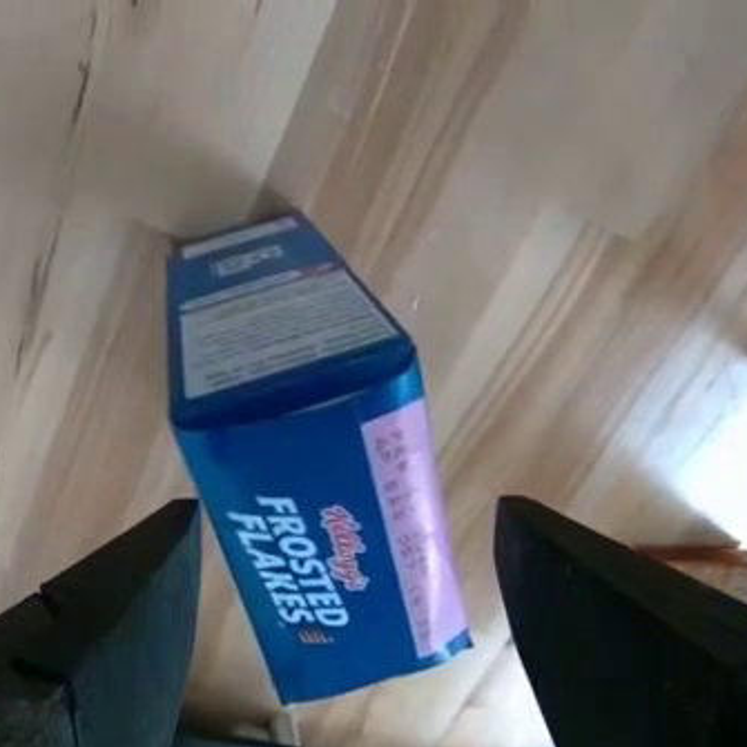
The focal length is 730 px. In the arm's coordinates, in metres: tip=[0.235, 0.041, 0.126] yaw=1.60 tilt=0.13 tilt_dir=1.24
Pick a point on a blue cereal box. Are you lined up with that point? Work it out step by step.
Blue cereal box: at (297, 380)
Where the gripper would land: (341, 479)
Error right in the picture ≈ -0.007 m
Error up in the picture ≈ 0.017 m
Picture right, in the arm's axes = (cos(yaw), sin(yaw)) = (cos(1.60), sin(1.60)) = (-0.029, 1.000)
Picture up, in the arm's axes = (-sin(yaw), cos(yaw)) = (-1.000, -0.029)
Move = error right * picture right + error up * picture up = -0.007 * (-0.029, 1.000) + 0.017 * (-1.000, -0.029) = (-0.017, -0.007) m
New position = tip + move = (0.235, 0.041) + (-0.017, -0.007) = (0.218, 0.034) m
Length of the move = sqrt((-0.017)^2 + (-0.007)^2) = 0.018 m
Lined up (within 0.02 m)? 0.018 < 0.02, so yes
